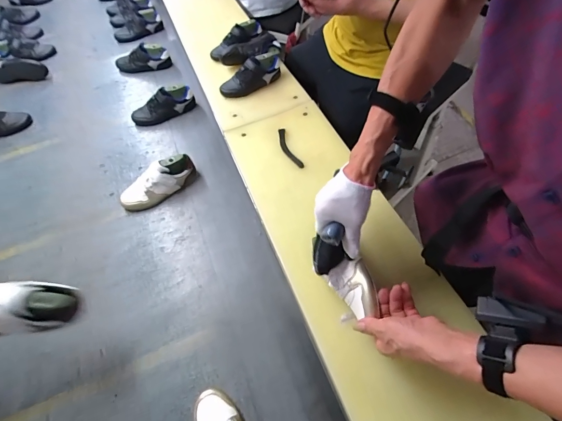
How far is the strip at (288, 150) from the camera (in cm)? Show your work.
Edges: (279, 128), (301, 169)
Real span across the view: about 11.6 cm
Apparent span = sqrt((301 - 279)^2 + (169 - 128)^2) = 47 px
Focal length: about 320 px
Distance from the camera = focal length * real span / apparent span = 320 * 11.6 / 47 = 79.0 cm
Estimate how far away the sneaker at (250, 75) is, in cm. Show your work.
Edges: (220, 92), (281, 60)
Real span across the view: about 19.8 cm
Apparent span = sqrt((281 - 220)^2 + (92 - 60)^2) = 69 px
Distance from the camera = focal length * real span / apparent span = 320 * 19.8 / 69 = 91.8 cm
